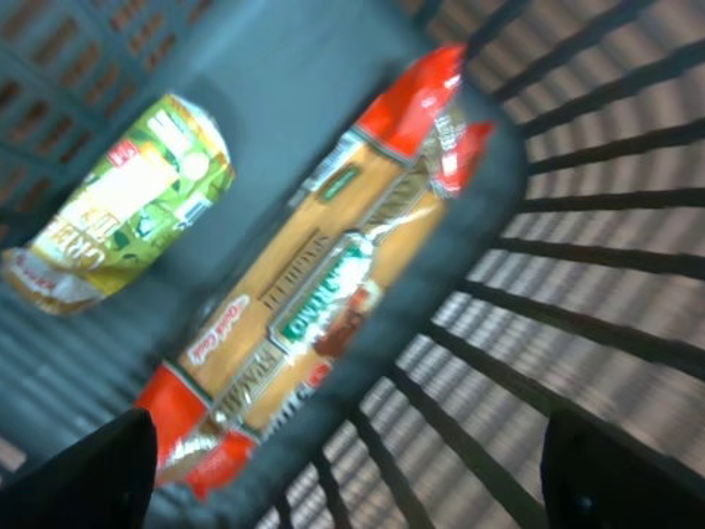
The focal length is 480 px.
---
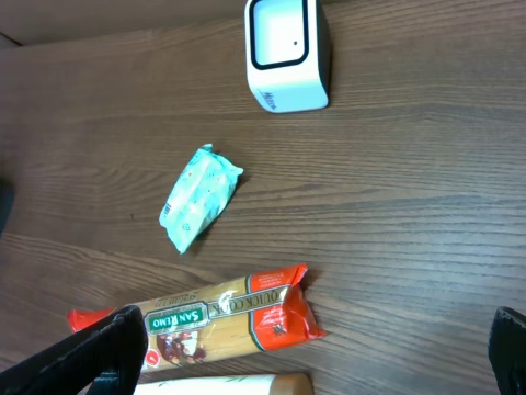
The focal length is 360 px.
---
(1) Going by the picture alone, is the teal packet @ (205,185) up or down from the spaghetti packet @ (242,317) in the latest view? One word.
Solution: Up
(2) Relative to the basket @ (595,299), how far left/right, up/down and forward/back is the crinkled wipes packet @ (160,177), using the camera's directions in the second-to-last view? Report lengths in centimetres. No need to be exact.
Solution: Left by 21 centimeters, up by 6 centimeters, forward by 5 centimeters
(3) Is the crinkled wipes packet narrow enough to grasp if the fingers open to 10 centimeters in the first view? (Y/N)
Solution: Y
